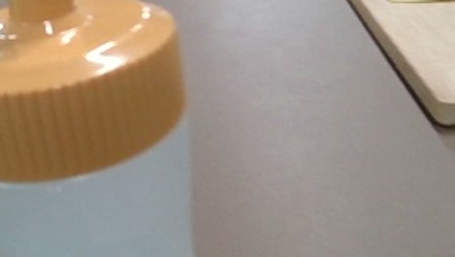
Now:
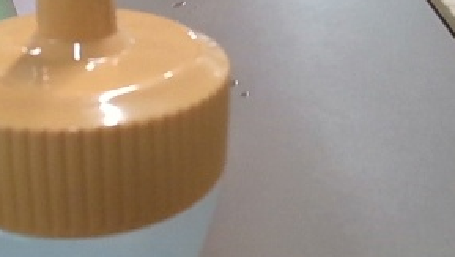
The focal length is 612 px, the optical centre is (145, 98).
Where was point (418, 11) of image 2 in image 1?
[331, 1]
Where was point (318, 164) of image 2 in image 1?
[213, 152]
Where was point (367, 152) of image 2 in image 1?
[264, 139]
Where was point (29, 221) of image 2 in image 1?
moved
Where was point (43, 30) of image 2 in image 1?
moved
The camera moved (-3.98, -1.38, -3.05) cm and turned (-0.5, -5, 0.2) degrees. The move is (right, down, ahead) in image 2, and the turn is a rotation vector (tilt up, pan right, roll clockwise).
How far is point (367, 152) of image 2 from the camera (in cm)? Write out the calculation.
Same point in image 1: (264, 139)
Lens distortion: small
Corrected for the turn = (264, 139) rotated by (0.5, 5, -0.2) degrees = (321, 134)
Disparity in x = 321 - 367 = -46 px
Pixels from centre = 321 - 145 = 176 px
Depth = (focal length * move right - pixels from centre * move ahead) / disparity = (612 * (-3.98) - 176 * (-3.05)) / (-46) = (-2435.76 - (-536.8)) / (-46) = -1898.96 / (-46) = 41.3 cm
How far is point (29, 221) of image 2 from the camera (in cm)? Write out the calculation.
Same point in image 1: it moved, so can't triangulate
Estimated depth ≈ 8.9 cm
